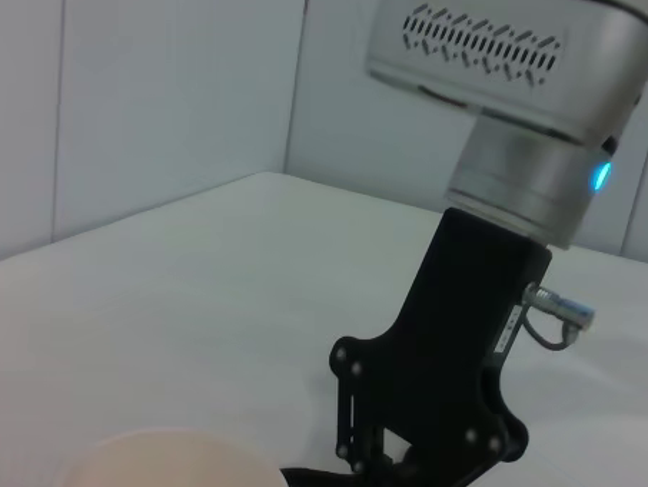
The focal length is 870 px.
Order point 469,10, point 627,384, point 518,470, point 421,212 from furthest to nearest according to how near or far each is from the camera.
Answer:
point 421,212 > point 627,384 > point 518,470 > point 469,10

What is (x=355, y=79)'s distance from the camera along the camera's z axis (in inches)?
38.66

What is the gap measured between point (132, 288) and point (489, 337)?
1.199 feet

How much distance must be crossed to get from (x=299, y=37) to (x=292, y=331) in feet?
1.622

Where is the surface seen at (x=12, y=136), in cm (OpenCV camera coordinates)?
(-21.9, -7.5, 62.2)

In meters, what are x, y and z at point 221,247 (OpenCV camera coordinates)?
(-0.087, 0.003, 0.734)

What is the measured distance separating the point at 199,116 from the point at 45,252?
9.25 inches

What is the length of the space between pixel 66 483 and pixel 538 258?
174 millimetres

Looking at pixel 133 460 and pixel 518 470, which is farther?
pixel 518 470

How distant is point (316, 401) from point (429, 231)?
39.9 centimetres

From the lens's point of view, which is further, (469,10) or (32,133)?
(32,133)

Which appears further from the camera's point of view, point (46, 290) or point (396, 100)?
point (396, 100)

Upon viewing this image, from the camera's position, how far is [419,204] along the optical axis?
978mm

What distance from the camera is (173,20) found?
0.763 m

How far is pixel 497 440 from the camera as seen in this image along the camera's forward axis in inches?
12.37

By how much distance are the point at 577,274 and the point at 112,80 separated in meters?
0.450

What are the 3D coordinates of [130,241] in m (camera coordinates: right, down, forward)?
(-0.158, -0.002, 0.717)

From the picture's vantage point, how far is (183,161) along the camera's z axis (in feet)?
2.740

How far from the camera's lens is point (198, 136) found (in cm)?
84.5

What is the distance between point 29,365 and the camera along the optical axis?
497mm

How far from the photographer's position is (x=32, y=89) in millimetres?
628

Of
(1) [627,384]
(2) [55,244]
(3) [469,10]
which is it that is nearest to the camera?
(3) [469,10]

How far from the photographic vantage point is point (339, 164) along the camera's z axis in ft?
3.313
